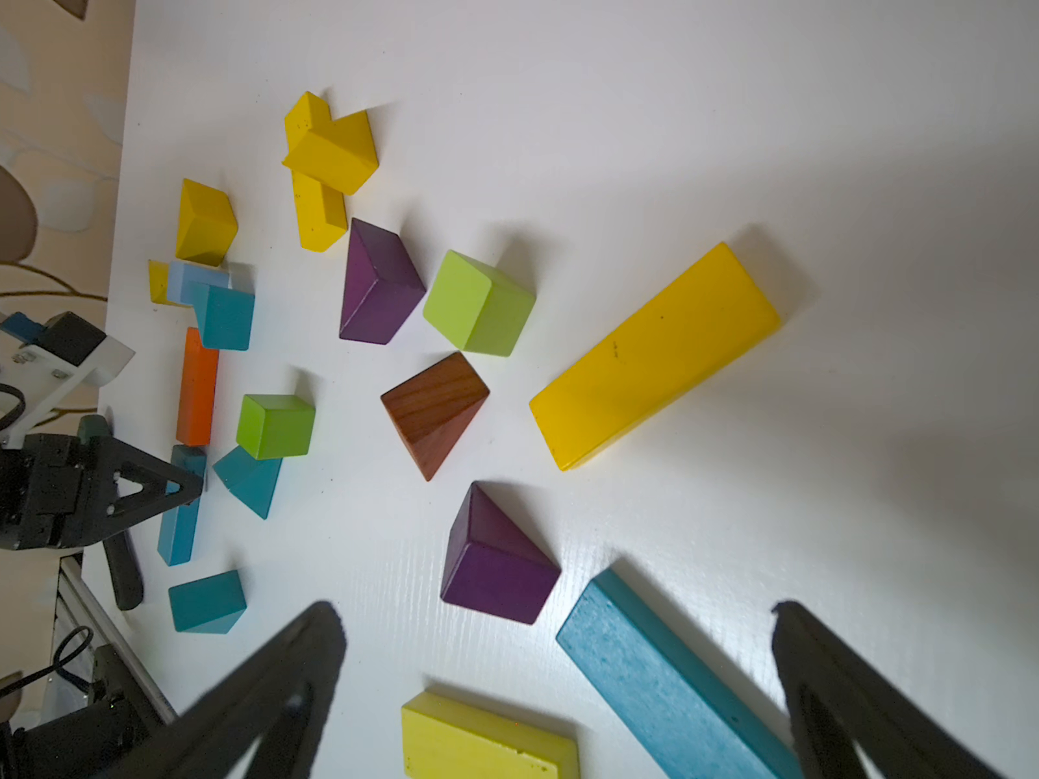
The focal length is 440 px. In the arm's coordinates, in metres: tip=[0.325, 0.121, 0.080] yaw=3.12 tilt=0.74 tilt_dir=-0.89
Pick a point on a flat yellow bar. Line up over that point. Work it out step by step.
Flat yellow bar: at (489, 742)
Going straight down, the gripper lands at: (657, 546)
Error right in the picture ~ -0.067 m
Error up in the picture ~ -0.080 m
Picture right, in the arm's axes = (cos(yaw), sin(yaw)) = (cos(3.12), sin(3.12)) = (-1.000, 0.022)
Picture up, in the arm's axes = (-sin(yaw), cos(yaw)) = (-0.022, -1.000)
Move = error right * picture right + error up * picture up = -0.067 * (-1.000, 0.022) + (-0.080) * (-0.022, -1.000) = (0.069, 0.079) m
Goal = tip + move = (0.325, 0.121) + (0.069, 0.079) = (0.394, 0.200) m
Length of the move = sqrt(0.069**2 + 0.079**2) = 0.105 m
Lined up before the move (within 0.02 m)? 0.105 >= 0.02, so no
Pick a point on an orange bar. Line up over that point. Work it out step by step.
Orange bar: at (197, 385)
Going straight down, the gripper lands at: (657, 546)
Error right in the picture ~ -0.366 m
Error up in the picture ~ 0.065 m
Picture right, in the arm's axes = (cos(yaw), sin(yaw)) = (cos(3.12), sin(3.12)) = (-1.000, 0.022)
Picture up, in the arm's axes = (-sin(yaw), cos(yaw)) = (-0.022, -1.000)
Move = error right * picture right + error up * picture up = -0.366 * (-1.000, 0.022) + 0.065 * (-0.022, -1.000) = (0.365, -0.073) m
Goal = tip + move = (0.325, 0.121) + (0.365, -0.073) = (0.690, 0.048) m
Length of the move = sqrt(0.365**2 + (-0.073)**2) = 0.372 m
Lined up before the move (within 0.02 m)? 0.372 >= 0.02, so no
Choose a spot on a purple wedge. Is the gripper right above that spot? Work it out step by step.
Purple wedge: at (496, 560)
Going straight down, the gripper lands at: (657, 546)
Error right in the picture ~ -0.057 m
Error up in the picture ~ -0.008 m
Picture right, in the arm's axes = (cos(yaw), sin(yaw)) = (cos(3.12), sin(3.12)) = (-1.000, 0.022)
Picture up, in the arm's axes = (-sin(yaw), cos(yaw)) = (-0.022, -1.000)
Move = error right * picture right + error up * picture up = -0.057 * (-1.000, 0.022) + (-0.008) * (-0.022, -1.000) = (0.057, 0.007) m
Goal = tip + move = (0.325, 0.121) + (0.057, 0.007) = (0.382, 0.128) m
Length of the move = sqrt(0.057**2 + 0.007**2) = 0.057 m
Lined up (within 0.02 m)? 0.057 >= 0.02, so no
